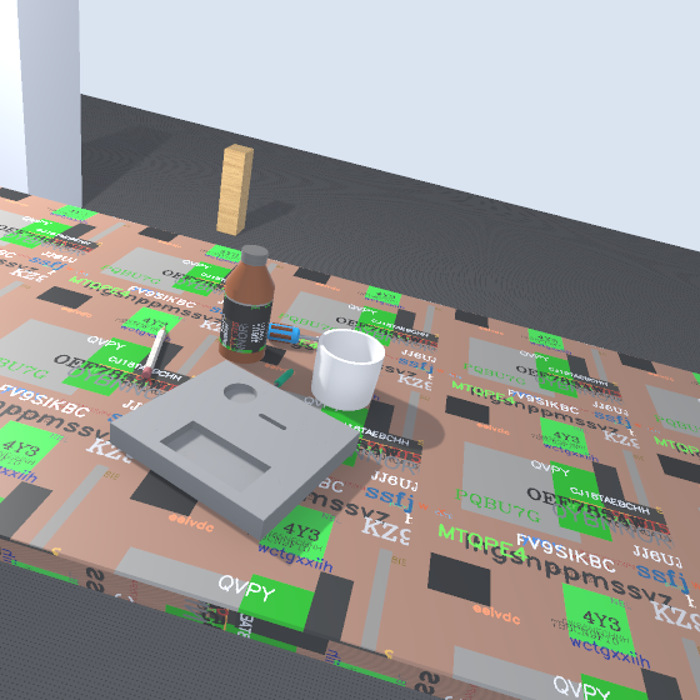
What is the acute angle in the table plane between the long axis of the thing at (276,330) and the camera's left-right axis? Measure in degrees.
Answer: ~1 degree
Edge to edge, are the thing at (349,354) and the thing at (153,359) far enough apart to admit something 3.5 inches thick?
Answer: yes
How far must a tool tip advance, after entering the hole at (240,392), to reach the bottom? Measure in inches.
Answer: ~0.3 inches
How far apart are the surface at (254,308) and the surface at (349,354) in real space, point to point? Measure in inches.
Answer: ~5.0 inches
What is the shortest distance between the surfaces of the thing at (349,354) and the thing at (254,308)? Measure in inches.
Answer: ~2.8 inches
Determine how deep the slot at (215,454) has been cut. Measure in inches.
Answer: ~0.4 inches
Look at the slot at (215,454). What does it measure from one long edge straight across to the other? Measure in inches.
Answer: ~1.7 inches
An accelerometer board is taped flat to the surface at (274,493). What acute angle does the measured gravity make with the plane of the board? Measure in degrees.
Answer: ~90 degrees
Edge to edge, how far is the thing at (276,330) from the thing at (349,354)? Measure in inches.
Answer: ~2.2 inches
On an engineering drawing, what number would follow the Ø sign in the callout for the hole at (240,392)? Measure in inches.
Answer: ~1.4 inches
